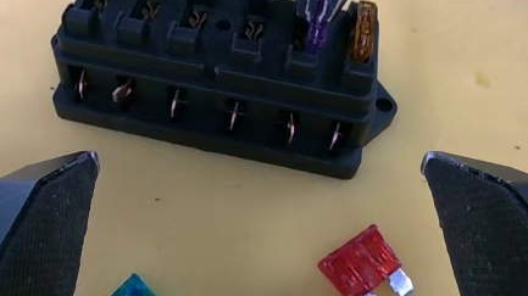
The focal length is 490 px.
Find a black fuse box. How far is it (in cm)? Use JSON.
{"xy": [199, 63], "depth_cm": 13.7}
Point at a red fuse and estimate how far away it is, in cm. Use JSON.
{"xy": [359, 264], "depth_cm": 12.5}
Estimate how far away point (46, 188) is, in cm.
7.7
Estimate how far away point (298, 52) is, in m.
0.133
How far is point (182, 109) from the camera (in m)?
0.151
